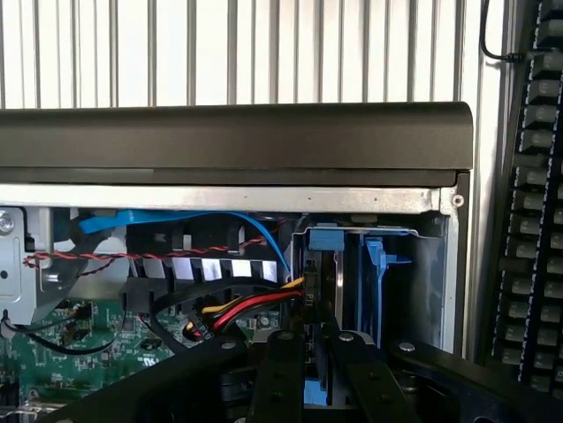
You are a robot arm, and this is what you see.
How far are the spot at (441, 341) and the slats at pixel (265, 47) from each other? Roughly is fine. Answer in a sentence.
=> The straight-line distance between the spot at (441, 341) and the slats at pixel (265, 47) is 29 cm.
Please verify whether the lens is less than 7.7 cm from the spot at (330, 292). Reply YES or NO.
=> NO
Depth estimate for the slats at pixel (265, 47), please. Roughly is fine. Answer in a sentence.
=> Measured from the camera, the slats at pixel (265, 47) is 33 cm away.
